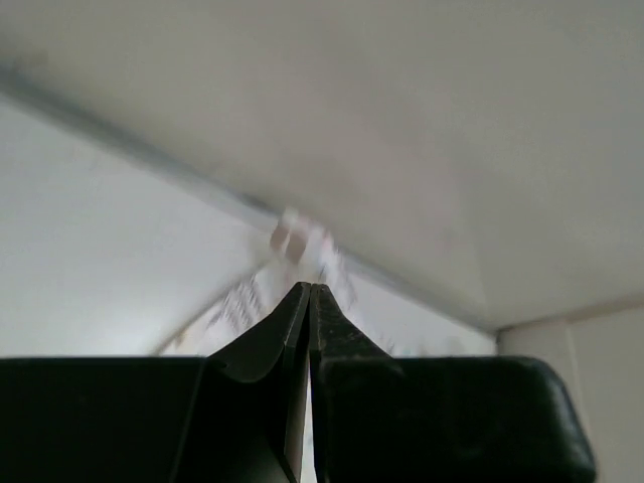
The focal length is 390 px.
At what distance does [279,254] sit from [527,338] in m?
0.682

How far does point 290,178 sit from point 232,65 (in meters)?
0.179

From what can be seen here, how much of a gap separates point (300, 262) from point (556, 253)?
0.437m

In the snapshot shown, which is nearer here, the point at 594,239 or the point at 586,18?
the point at 586,18

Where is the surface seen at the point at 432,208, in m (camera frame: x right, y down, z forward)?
(0.160, -0.057, 0.588)

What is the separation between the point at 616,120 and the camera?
422 millimetres

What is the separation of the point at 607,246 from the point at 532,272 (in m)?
0.128

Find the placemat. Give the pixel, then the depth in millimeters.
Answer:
(286,264), 613 millimeters

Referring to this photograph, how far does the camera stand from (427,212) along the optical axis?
23.48 inches

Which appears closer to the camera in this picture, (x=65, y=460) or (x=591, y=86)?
(x=65, y=460)

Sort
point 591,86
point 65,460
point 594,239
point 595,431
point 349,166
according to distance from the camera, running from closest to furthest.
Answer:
1. point 65,460
2. point 591,86
3. point 349,166
4. point 594,239
5. point 595,431

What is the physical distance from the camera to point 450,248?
26.65 inches

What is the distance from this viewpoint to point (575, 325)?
0.871m

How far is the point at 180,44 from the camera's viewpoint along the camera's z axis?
39.2cm

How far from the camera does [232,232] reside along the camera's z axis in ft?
1.861

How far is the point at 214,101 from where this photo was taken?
448 mm

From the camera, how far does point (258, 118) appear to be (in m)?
0.465

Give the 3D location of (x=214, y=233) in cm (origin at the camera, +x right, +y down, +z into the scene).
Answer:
(-15.3, -1.8, 54.8)
